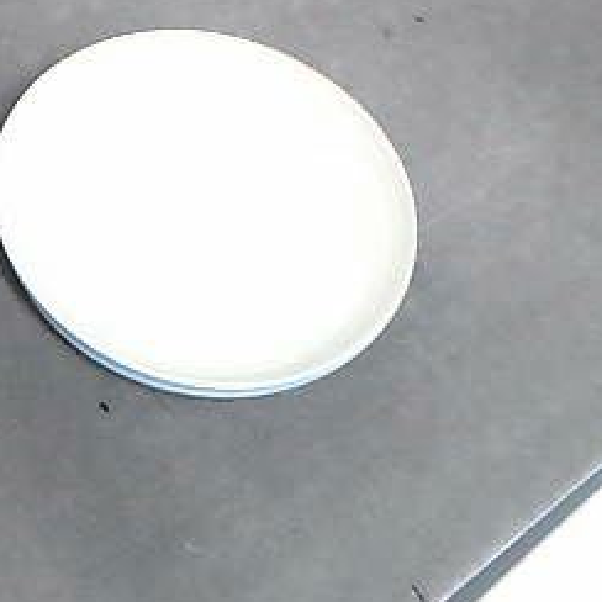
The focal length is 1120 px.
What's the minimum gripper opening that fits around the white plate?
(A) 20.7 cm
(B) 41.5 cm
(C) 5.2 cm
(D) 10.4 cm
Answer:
A
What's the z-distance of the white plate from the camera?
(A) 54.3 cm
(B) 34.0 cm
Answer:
A
